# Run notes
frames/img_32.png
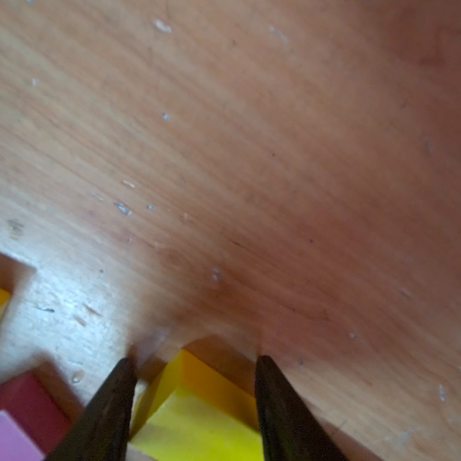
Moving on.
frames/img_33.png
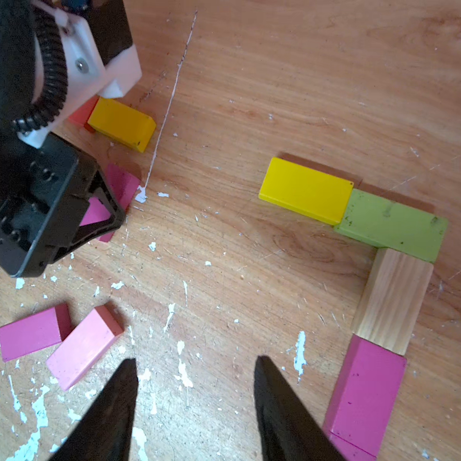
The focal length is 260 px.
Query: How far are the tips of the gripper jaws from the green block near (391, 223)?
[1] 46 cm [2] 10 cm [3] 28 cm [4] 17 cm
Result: 4
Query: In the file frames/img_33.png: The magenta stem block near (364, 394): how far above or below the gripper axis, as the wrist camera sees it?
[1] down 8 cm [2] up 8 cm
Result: 1
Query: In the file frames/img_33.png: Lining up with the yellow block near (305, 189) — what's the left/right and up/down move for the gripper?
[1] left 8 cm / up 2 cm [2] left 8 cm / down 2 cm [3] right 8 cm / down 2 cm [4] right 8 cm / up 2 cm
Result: 4
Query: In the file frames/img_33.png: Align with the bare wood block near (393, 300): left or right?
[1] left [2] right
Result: 2
